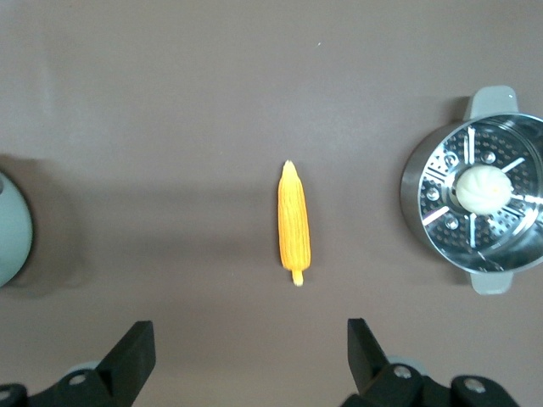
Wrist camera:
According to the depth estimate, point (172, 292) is 59.4 centimeters from the camera.
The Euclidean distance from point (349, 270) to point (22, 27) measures 68.4 centimeters.
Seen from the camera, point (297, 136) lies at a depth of 54.6 centimeters.
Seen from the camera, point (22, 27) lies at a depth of 53.7 centimeters.
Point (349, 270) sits 57.6 centimeters from the camera.
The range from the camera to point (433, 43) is 51.6 centimeters.
